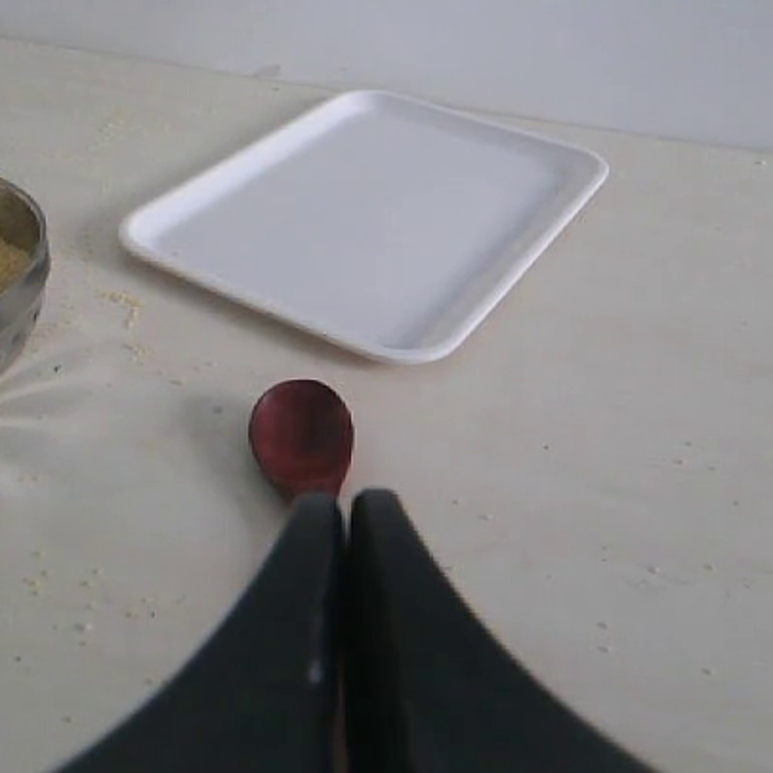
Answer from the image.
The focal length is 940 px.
Along the approach direction, how far is the tray located at (376, 212) past the fingertips, in metres?
0.426 meters
Left or right of the gripper: the tray located at (376, 212)?
Right
